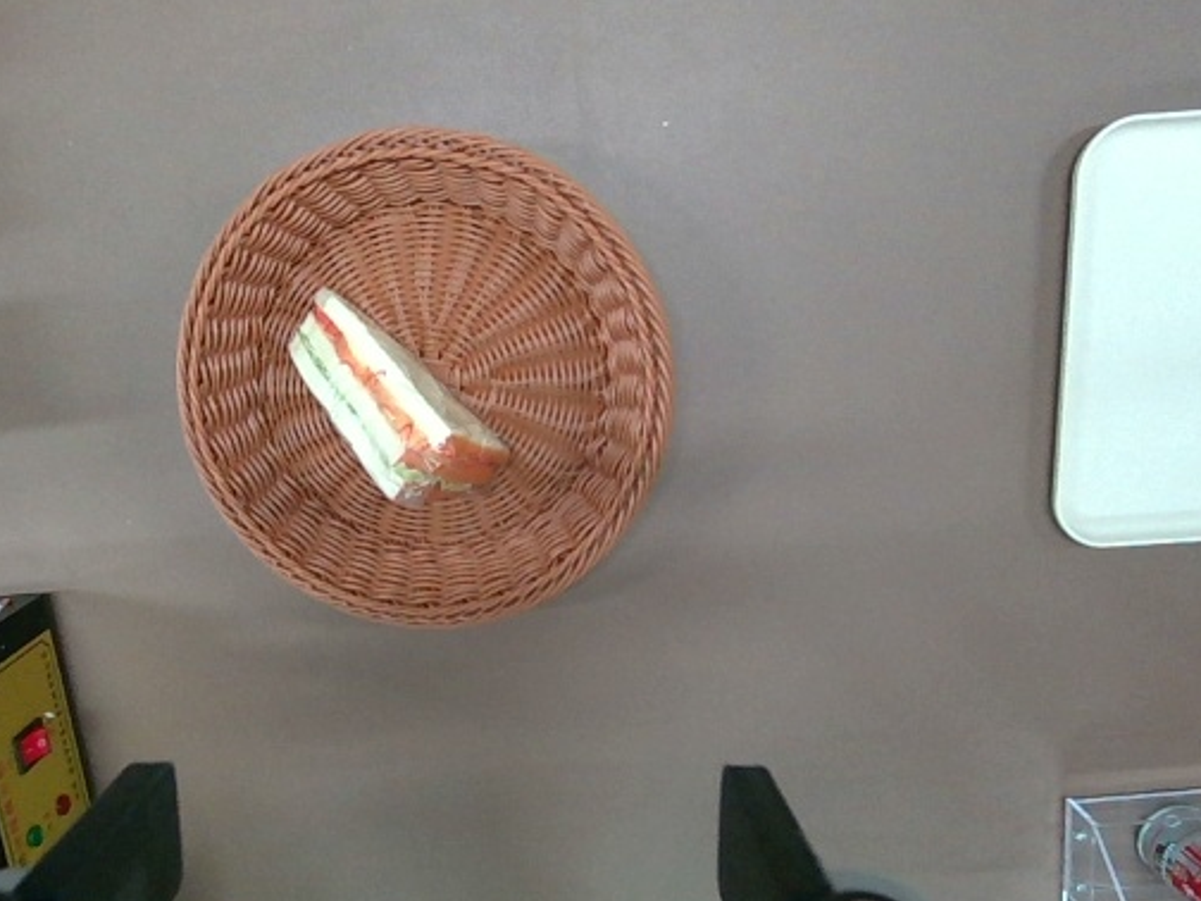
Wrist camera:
Q1. To get to the red switch, does the round reddish-brown basket located at <568, 258> need to travel up or down in the frame?
A1. down

Q2. Is the round reddish-brown basket located at <568, 258> under 120 mm across?
A2. no

Q3. is the cream tray located at <1178, 330> down or up from the red switch in the photo? one word answer
A3. up

Q4. To get to the round reddish-brown basket located at <568, 258> in this view, which way must the cream tray located at <1178, 330> slide, left or right?
A4. left

Q5. Keeping the camera still, which direction would the sandwich have to move to be centred left-to-right in the image? Answer left or right.
A5. right

